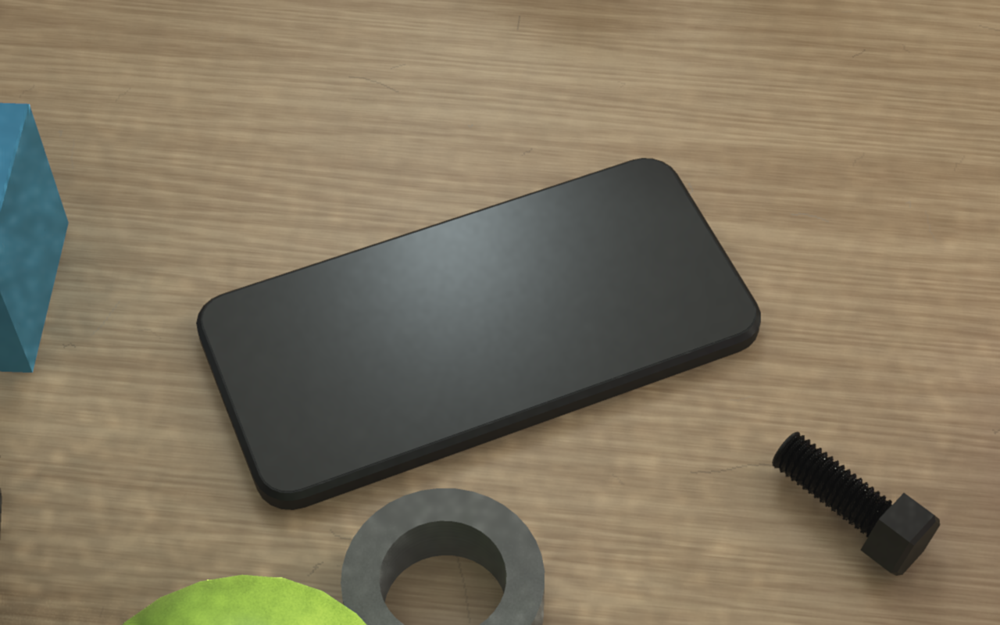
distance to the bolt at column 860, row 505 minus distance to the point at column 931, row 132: -9.1 centimetres.
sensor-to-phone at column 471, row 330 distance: 49.9 centimetres.
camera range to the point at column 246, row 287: 50.9 centimetres.
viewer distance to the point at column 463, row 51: 57.3 centimetres.
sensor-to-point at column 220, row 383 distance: 49.0 centimetres.
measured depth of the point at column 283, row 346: 49.6 centimetres.
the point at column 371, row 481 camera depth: 47.7 centimetres.
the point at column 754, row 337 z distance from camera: 50.2 centimetres.
